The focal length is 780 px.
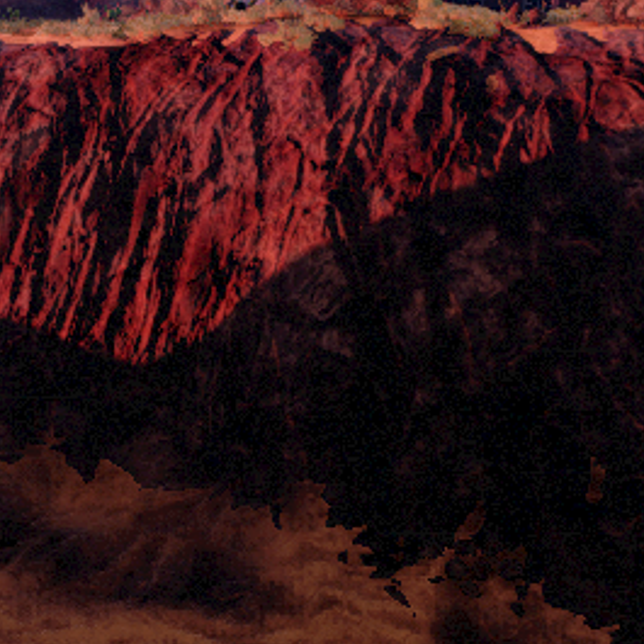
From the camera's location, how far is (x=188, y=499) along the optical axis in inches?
255

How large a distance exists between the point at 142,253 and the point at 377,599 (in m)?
4.51

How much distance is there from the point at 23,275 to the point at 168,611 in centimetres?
478

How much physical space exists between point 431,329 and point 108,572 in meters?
3.71

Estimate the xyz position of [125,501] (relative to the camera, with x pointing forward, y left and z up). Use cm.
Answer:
(637, 170, -154)

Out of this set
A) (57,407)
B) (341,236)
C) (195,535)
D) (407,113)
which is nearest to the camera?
(195,535)

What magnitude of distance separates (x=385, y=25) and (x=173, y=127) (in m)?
3.30

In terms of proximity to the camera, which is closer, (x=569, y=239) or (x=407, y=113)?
(x=569, y=239)

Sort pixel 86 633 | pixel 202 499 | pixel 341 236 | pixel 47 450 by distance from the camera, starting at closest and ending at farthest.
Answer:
1. pixel 86 633
2. pixel 202 499
3. pixel 47 450
4. pixel 341 236

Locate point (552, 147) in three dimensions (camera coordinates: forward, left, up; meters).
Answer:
(8.32, -2.22, 1.70)

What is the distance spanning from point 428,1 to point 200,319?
6176mm

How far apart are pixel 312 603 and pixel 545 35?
24.4 feet

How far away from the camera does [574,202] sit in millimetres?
7911

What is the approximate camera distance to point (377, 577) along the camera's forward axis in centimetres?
575

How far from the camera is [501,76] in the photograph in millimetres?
9043

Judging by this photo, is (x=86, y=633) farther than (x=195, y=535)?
No

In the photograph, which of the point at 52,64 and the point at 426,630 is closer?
the point at 426,630

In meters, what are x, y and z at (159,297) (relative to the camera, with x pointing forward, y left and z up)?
(7.99, 1.73, 0.24)

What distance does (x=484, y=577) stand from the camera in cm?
575

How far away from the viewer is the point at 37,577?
5083 millimetres

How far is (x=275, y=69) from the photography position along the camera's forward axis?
9.26 meters

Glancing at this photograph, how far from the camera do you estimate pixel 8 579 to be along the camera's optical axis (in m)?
4.97

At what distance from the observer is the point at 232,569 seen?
5.67m
